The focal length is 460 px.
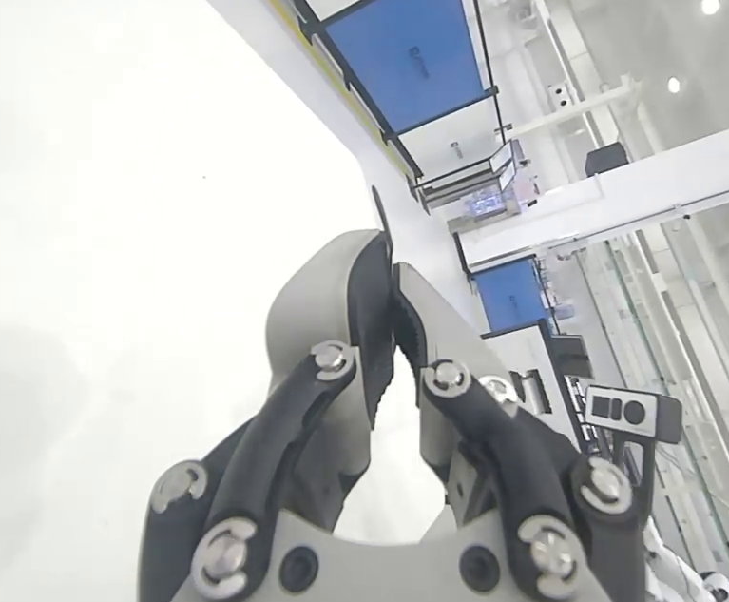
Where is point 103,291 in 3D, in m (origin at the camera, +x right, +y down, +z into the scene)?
(-0.142, -0.006, 0.241)

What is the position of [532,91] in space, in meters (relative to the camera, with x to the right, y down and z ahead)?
(1.965, -2.438, 4.710)

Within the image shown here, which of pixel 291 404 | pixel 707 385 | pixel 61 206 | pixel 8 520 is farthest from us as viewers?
pixel 707 385

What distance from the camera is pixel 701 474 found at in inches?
178.11

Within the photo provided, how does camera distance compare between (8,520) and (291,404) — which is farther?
(8,520)

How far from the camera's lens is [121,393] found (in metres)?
0.24

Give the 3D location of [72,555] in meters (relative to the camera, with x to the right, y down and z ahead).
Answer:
(-0.124, 0.107, 0.196)

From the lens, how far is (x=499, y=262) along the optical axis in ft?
12.16

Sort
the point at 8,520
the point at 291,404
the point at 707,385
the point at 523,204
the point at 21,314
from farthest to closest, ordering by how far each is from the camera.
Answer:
the point at 707,385
the point at 523,204
the point at 21,314
the point at 8,520
the point at 291,404

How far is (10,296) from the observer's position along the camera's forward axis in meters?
0.20

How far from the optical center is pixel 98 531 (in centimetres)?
20.9

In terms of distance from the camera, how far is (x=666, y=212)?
10.030ft

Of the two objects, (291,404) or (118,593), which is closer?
(291,404)

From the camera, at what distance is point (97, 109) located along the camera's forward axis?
0.27m

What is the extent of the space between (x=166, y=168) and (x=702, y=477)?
19.318 feet

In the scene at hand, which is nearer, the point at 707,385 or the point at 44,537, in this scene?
the point at 44,537

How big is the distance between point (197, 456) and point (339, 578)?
0.754ft

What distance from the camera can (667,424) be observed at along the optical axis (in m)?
0.31

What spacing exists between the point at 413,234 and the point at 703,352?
11.860 ft

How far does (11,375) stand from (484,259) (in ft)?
12.37

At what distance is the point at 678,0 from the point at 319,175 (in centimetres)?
487.9

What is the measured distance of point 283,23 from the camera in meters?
2.15

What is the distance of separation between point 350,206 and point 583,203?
3.30 m
